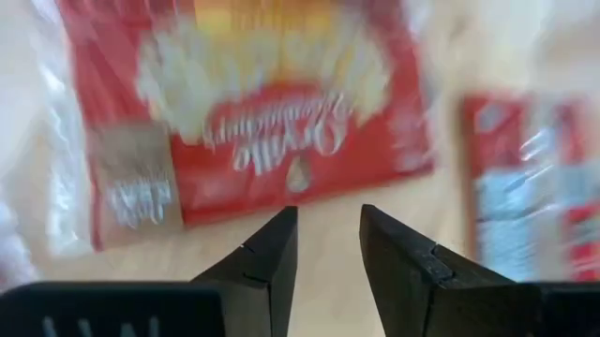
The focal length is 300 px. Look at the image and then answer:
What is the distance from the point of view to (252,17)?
0.459 feet

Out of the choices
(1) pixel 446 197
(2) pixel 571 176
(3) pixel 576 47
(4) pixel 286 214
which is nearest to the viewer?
(4) pixel 286 214

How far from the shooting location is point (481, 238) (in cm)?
17.2

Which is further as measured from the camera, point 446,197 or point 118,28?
point 446,197

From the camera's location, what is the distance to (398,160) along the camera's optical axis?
16.4 centimetres

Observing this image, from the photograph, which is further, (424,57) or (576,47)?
(576,47)

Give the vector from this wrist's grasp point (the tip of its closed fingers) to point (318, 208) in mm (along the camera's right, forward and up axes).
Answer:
(-3, 38, 1)

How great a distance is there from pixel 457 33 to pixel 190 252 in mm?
198

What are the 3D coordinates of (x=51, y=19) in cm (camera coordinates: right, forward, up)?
(-9.6, 11.5, 5.9)

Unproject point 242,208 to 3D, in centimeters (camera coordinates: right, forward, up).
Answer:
(-2.6, 13.1, -1.6)

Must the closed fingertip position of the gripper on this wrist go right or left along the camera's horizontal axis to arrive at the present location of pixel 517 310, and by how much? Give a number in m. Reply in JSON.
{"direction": "right", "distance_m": 0.017}

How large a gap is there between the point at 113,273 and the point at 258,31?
0.119m

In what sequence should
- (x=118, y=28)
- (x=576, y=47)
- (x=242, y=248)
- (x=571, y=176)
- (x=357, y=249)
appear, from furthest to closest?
(x=576, y=47) > (x=571, y=176) > (x=357, y=249) > (x=118, y=28) > (x=242, y=248)

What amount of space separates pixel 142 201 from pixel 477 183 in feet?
0.572

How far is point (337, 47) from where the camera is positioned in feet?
0.508

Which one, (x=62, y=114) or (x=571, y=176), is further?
(x=571, y=176)

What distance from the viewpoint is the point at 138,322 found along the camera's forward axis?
36 mm

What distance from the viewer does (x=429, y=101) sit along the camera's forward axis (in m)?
0.177

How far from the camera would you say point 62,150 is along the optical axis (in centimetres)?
11.3

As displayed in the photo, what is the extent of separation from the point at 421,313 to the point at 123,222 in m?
0.110

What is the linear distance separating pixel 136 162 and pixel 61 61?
0.154 ft

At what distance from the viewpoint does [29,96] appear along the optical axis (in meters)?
0.111

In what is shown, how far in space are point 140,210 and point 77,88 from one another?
0.173 ft

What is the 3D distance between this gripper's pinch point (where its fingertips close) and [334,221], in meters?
0.041

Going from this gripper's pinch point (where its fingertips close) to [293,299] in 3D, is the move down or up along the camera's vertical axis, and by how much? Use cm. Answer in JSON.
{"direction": "down", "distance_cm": 4.0}

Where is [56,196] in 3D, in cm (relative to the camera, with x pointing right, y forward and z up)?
(-9.1, 11.1, -0.9)

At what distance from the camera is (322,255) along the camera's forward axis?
0.478 feet
